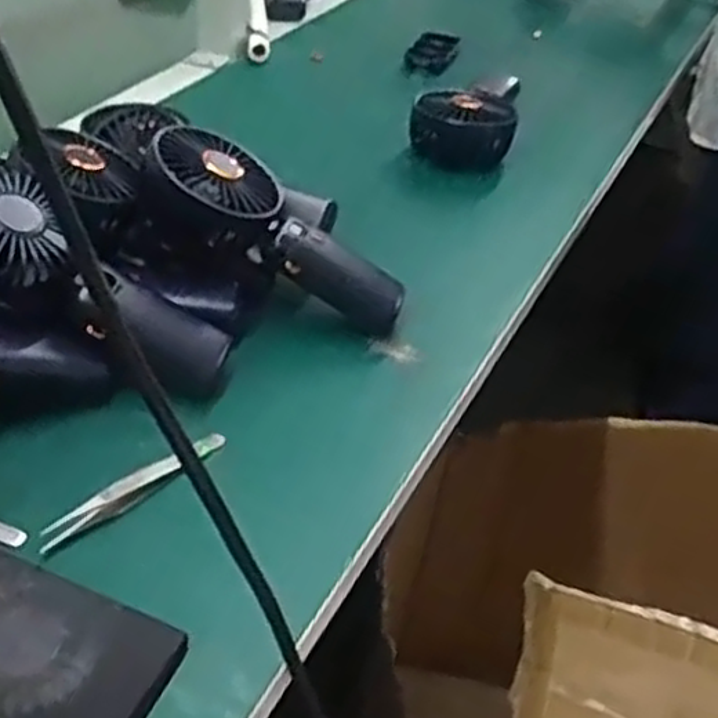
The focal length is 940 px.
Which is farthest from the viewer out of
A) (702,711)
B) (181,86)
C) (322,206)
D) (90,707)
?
(181,86)

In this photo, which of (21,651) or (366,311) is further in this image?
(366,311)

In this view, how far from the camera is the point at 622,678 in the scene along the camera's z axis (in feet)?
1.98

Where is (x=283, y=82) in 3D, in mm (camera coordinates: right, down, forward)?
(-80, -289, 983)

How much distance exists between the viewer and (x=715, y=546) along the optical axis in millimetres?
1056

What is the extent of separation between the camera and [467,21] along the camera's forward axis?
1093 mm

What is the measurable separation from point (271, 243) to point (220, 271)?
4.2 centimetres

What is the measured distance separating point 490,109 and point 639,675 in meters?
0.45

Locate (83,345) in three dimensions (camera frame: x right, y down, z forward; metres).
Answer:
(-0.156, -0.008, 0.519)

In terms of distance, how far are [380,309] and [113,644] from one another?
0.929ft

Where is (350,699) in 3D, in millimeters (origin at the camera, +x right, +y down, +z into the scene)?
(-11, 347, 964)

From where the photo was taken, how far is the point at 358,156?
100.1cm

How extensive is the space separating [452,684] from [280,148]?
2.314 feet

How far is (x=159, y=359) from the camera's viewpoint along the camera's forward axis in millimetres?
536

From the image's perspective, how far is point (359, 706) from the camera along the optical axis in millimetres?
963

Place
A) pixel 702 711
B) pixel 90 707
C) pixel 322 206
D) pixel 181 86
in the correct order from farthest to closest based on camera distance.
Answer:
pixel 181 86 → pixel 322 206 → pixel 702 711 → pixel 90 707

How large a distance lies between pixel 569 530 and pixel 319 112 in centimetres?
51.7

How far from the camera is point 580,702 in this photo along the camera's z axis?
0.62 meters

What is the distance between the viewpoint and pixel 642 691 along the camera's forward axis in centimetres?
59.7

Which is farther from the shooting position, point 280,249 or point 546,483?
point 546,483

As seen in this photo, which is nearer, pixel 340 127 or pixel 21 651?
pixel 21 651

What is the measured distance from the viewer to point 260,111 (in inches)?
38.67

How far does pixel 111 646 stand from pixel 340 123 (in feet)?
2.31
